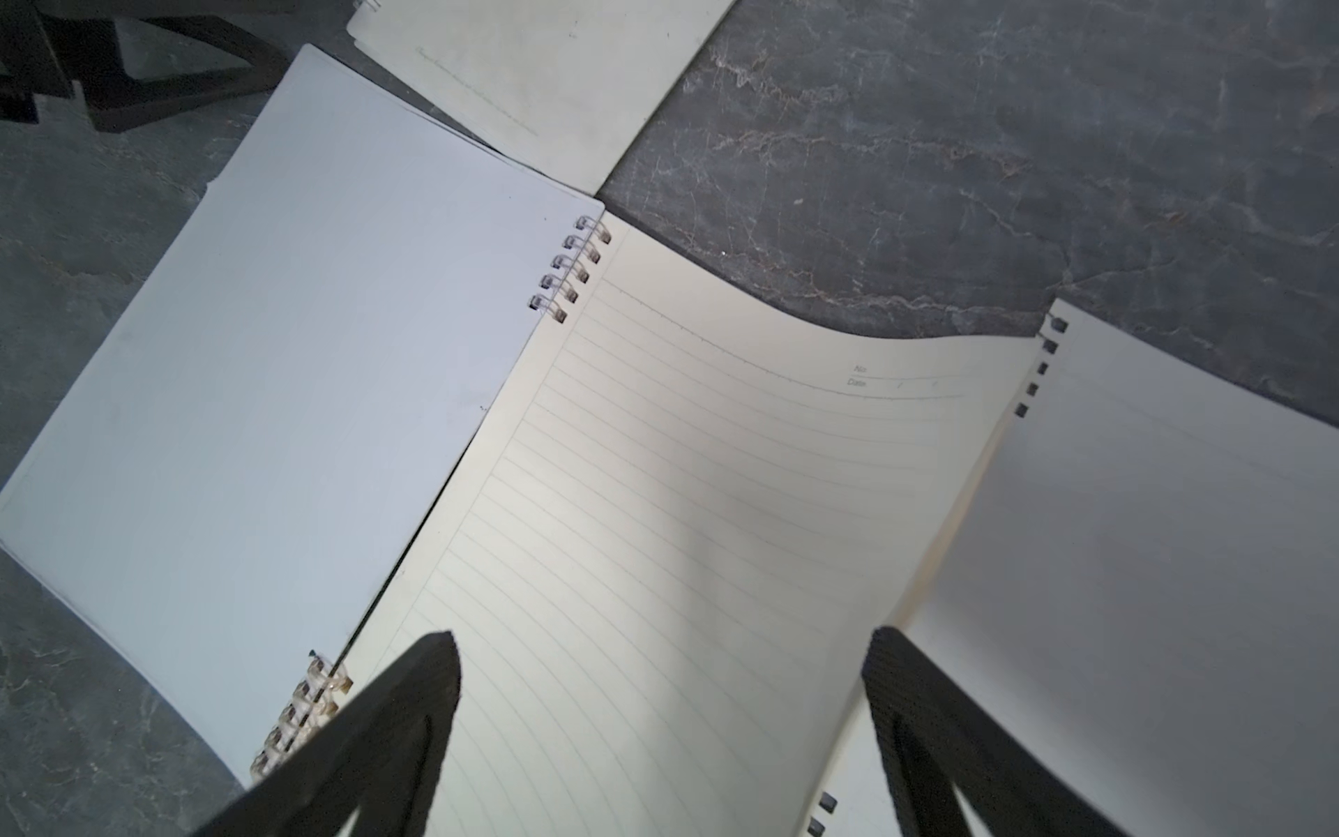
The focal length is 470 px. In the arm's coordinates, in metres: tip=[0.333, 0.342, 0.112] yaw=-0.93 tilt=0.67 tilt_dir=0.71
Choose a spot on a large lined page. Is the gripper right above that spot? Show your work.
Large lined page: at (685, 518)
Going straight down, the gripper lands at: (673, 594)
Offset right in the picture ≈ 0.005 m
Offset up in the picture ≈ 0.027 m
Picture right, in the arm's axes = (cos(yaw), sin(yaw)) = (cos(-0.93), sin(-0.93)) = (0.598, -0.802)
Picture up, in the arm's axes = (-sin(yaw), cos(yaw)) = (0.802, 0.598)
Move = offset right × picture right + offset up × picture up = 0.005 × (0.598, -0.802) + 0.027 × (0.802, 0.598) = (0.025, 0.012) m
New position = tip + move = (0.333, 0.342) + (0.025, 0.012) = (0.358, 0.354) m
Length of the move = √(0.025² + 0.012²) = 0.028 m
Lined up (within 0.02 m)? 0.028 ≥ 0.02, so no
